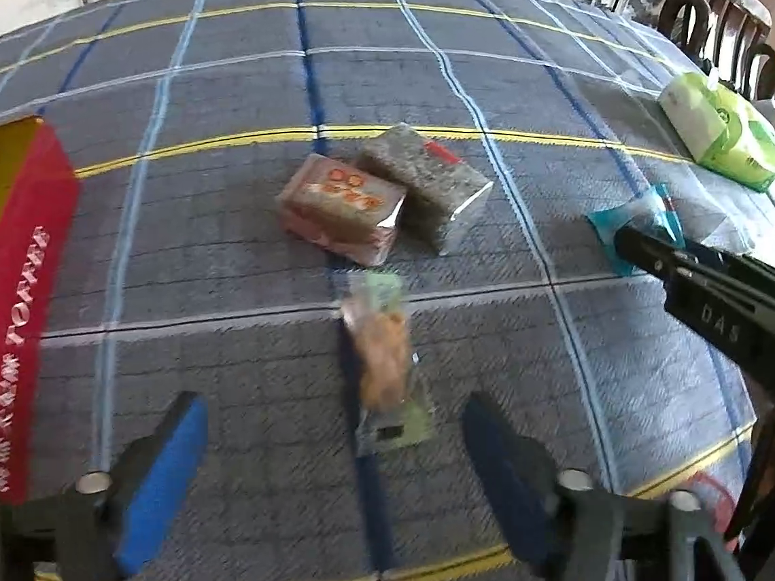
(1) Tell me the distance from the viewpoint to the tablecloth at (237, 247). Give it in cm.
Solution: 19 cm
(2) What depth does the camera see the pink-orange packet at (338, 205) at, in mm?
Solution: 174 mm
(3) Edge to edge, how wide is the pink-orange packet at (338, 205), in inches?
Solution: 2 in
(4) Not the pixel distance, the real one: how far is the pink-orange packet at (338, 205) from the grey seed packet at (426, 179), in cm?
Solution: 4 cm
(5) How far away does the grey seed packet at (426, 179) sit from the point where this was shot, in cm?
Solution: 18 cm
